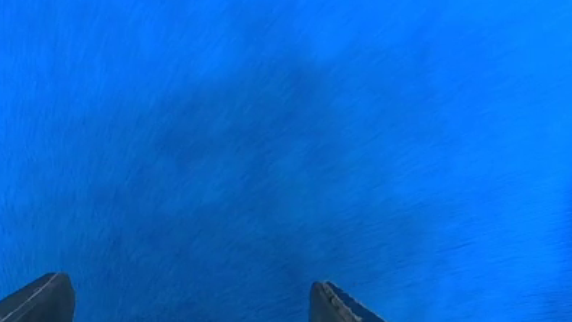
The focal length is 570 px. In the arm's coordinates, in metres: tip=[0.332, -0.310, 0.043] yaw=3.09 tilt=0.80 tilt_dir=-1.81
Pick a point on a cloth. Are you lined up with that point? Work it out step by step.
Cloth: at (204, 95)
Spot straight below the gripper: (177, 275)
Offset right in the image ≈ 0.007 m
Offset up in the image ≈ 0.053 m
Image right, in the arm's axes = (cos(yaw), sin(yaw)) = (cos(3.09), sin(3.09)) = (-0.999, 0.052)
Image up, in the arm's axes = (-sin(yaw), cos(yaw)) = (-0.052, -0.999)
Move = offset right × image right + offset up × image up = 0.007 × (-0.999, 0.052) + 0.053 × (-0.052, -0.999) = (-0.010, -0.053) m
New position = tip + move = (0.332, -0.310) + (-0.010, -0.053) = (0.322, -0.363) m
Distance to move = √((-0.010)² + (-0.053)²) = 0.054 m
Lined up (within 0.02 m)? 0.054 ≥ 0.02, so no
